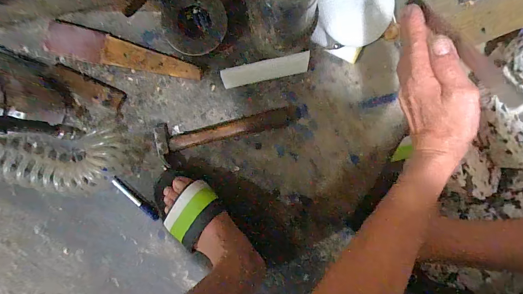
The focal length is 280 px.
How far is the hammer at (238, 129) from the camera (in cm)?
50.3
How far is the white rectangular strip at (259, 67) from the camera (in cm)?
50.2
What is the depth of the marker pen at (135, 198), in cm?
52.7
